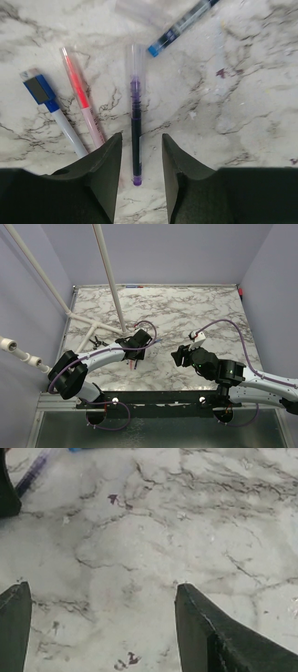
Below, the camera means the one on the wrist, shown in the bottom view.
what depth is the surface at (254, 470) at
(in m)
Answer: 0.360m
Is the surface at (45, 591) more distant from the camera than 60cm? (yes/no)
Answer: no
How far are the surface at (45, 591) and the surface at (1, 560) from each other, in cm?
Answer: 5.4cm
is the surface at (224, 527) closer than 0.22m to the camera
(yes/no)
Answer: no
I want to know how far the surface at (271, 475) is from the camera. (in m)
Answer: 0.357m
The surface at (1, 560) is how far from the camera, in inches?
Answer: 15.1in
